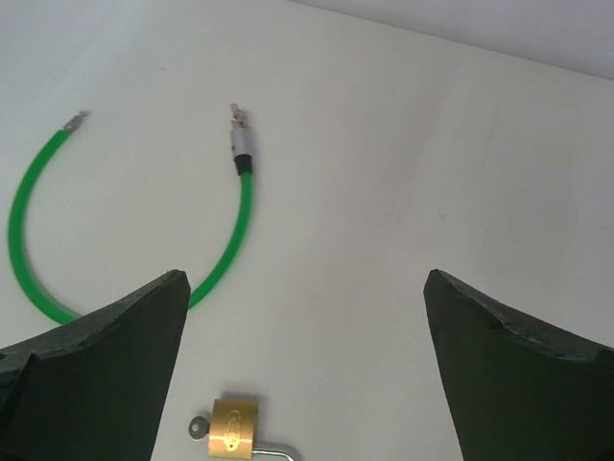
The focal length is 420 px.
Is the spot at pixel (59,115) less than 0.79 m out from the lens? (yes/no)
yes

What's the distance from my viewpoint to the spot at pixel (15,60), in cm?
57.5

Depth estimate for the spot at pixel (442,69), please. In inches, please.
21.0

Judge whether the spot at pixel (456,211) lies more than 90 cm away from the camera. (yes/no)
no

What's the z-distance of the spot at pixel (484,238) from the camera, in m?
0.439

